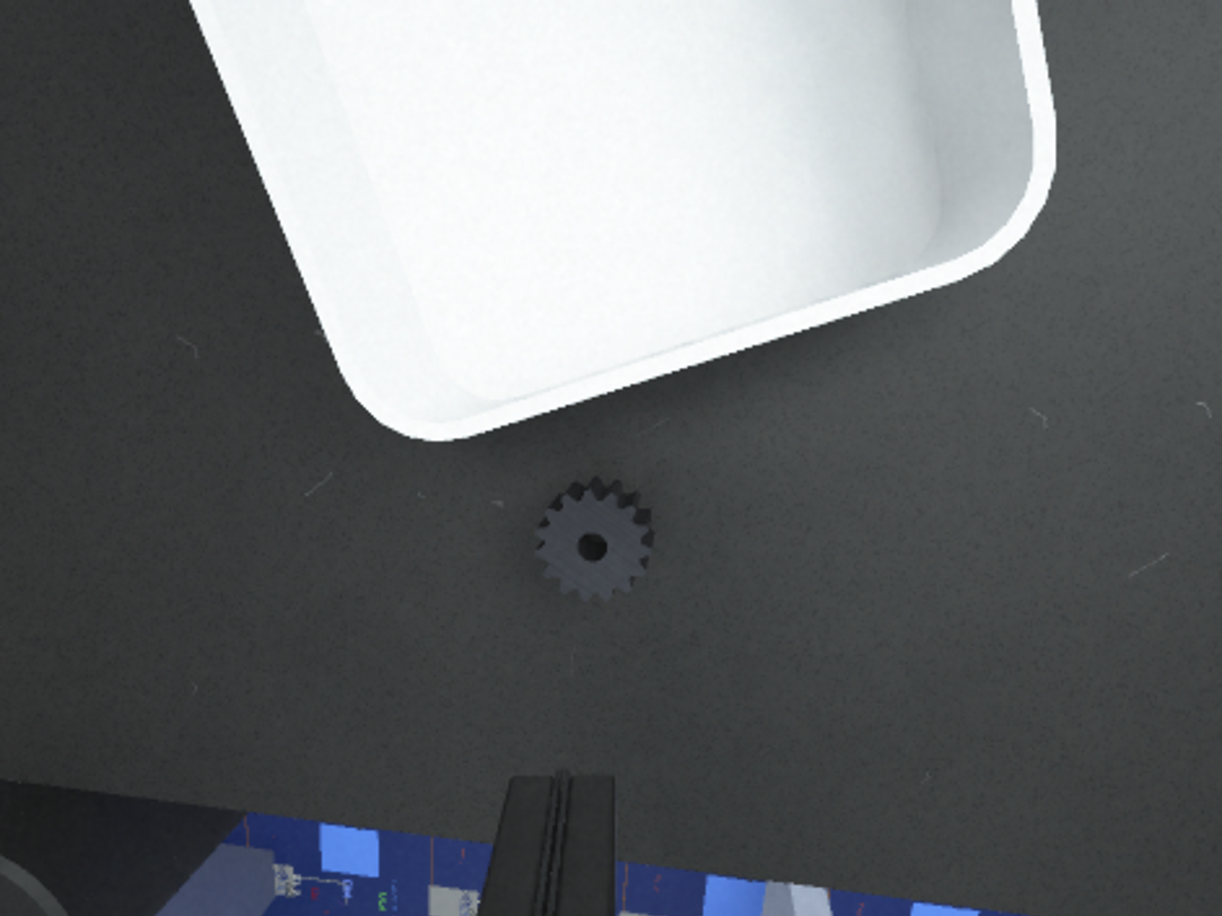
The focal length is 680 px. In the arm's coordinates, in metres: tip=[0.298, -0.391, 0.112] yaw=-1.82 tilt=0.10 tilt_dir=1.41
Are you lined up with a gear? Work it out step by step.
Gear: pixel (587, 554)
Spot straight below the gripper: (621, 585)
Offset right in the picture ≈ -0.010 m
Offset up in the picture ≈ 0.008 m
Picture right, in the arm's axes = (cos(yaw), sin(yaw)) = (cos(-1.82), sin(-1.82)) = (-0.247, -0.969)
Picture up, in the arm's axes = (-sin(yaw), cos(yaw)) = (0.969, -0.247)
Move = offset right × picture right + offset up × picture up = -0.010 × (-0.247, -0.969) + 0.008 × (0.969, -0.247) = (0.010, 0.008) m
New position = tip + move = (0.298, -0.391) + (0.010, 0.008) = (0.308, -0.383) m
Distance to move = √(0.010² + 0.008²) = 0.013 m
Lined up (within 0.02 m)? 0.013 < 0.02, so yes
